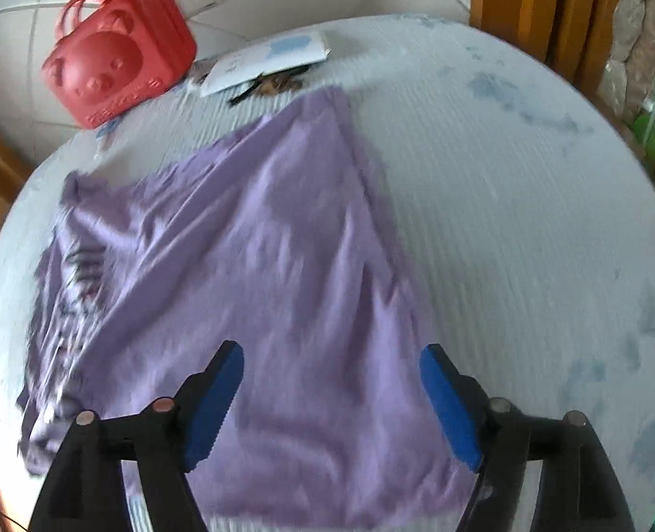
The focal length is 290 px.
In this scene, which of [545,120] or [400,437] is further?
[545,120]

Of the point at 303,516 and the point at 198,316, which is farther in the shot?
the point at 198,316

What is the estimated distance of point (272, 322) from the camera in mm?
187

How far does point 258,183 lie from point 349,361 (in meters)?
0.164

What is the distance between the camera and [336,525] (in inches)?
5.11

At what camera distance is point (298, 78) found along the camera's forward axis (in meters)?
0.331

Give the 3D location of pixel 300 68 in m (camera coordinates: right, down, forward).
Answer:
(-0.037, -0.272, 0.337)

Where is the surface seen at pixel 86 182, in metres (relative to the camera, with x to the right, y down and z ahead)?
(-0.347, -0.122, 0.305)

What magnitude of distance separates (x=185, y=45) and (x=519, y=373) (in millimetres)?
636

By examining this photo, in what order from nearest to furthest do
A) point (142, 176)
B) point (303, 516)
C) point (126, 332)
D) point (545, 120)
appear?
point (303, 516) < point (126, 332) < point (545, 120) < point (142, 176)

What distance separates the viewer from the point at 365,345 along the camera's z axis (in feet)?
0.576

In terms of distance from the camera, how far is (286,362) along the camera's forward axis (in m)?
0.177

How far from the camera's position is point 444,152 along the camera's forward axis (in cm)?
23.5

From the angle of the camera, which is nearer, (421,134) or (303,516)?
(303,516)

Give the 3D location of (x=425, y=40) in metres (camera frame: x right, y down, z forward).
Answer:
(0.156, -0.361, 0.347)

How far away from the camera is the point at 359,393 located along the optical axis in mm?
165

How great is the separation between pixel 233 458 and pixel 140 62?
0.559 meters

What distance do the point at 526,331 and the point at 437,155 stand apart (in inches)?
6.45

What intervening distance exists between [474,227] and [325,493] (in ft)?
0.695

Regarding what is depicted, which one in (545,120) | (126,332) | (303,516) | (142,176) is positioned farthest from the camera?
(142,176)

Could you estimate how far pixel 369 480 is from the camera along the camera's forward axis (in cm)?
14.0

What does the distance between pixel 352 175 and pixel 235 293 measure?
133 millimetres

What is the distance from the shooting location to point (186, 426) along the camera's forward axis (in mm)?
64
